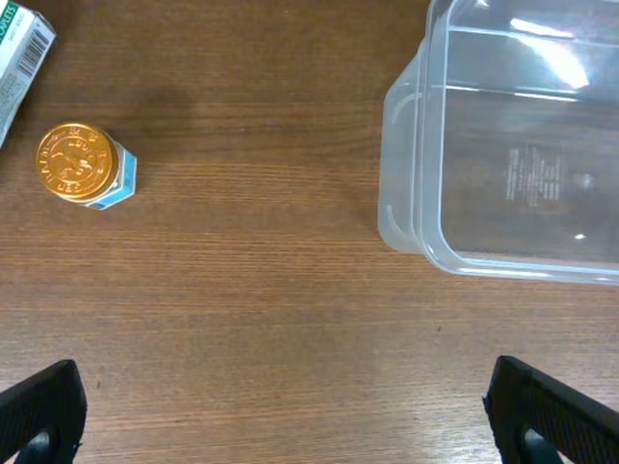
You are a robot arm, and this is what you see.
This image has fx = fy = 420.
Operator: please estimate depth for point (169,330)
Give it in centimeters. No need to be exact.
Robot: 26 cm
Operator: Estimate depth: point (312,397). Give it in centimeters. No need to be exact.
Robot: 27 cm
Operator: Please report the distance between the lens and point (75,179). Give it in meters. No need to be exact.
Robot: 0.21 m
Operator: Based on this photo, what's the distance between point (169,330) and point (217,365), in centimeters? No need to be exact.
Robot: 4 cm
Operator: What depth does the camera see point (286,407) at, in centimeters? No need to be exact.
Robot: 27 cm
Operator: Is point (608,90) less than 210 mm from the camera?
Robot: no
